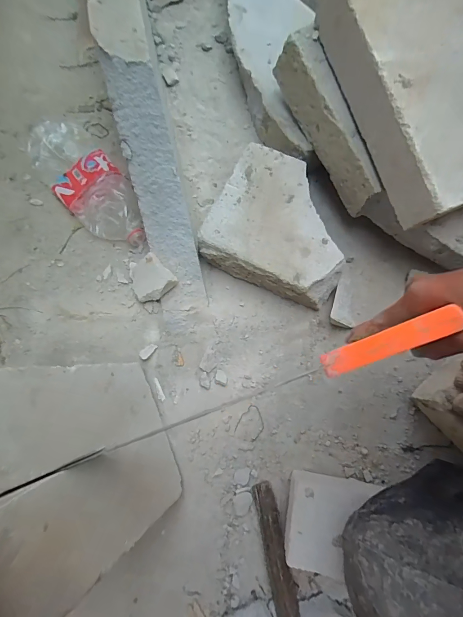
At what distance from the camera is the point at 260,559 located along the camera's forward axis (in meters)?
0.457

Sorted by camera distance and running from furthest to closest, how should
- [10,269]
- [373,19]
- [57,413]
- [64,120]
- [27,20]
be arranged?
1. [27,20]
2. [64,120]
3. [10,269]
4. [373,19]
5. [57,413]

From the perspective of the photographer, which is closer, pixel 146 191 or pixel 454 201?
pixel 454 201

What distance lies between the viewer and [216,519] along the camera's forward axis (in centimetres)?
46.9

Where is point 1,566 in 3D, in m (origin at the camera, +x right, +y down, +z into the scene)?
(-0.151, 0.169, 0.212)

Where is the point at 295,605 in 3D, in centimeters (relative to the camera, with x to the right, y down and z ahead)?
(8.5, 39.2, 42.7)

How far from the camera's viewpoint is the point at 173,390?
0.511 m

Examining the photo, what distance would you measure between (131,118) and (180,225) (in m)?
0.161

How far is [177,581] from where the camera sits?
45.2cm

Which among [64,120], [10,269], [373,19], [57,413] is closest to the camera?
[57,413]

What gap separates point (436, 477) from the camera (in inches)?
13.52

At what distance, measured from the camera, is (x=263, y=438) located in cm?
49.5

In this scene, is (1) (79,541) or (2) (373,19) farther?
(2) (373,19)

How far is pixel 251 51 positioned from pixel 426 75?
340 mm

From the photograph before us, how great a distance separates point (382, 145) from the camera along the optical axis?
41.8 centimetres

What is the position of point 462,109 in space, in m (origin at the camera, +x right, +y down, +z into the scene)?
(0.278, -0.239, 0.389)

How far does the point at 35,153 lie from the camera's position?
61.8cm

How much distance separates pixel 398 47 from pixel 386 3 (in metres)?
0.051

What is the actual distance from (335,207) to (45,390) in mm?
538

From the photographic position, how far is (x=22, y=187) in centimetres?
61.0

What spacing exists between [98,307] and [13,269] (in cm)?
17.4

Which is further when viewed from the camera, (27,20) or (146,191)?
(27,20)

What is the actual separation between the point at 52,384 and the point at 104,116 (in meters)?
0.568
